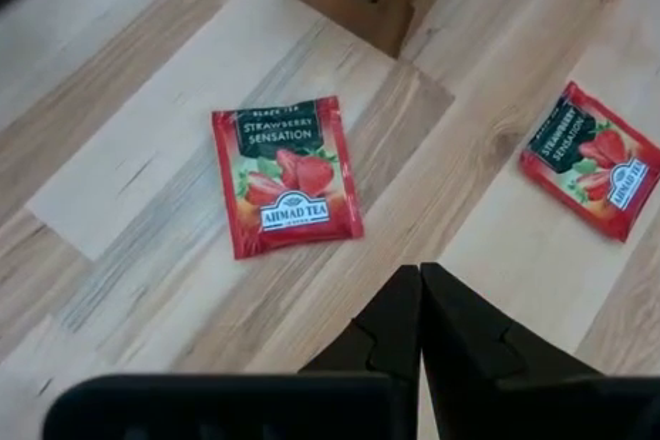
**Is it false that the strawberry sachet at (x=593, y=161) sits right of the photo's centre?**
No.

**Which side of the image is free of the strawberry sachet at (x=593, y=161), left or right?**
Left.

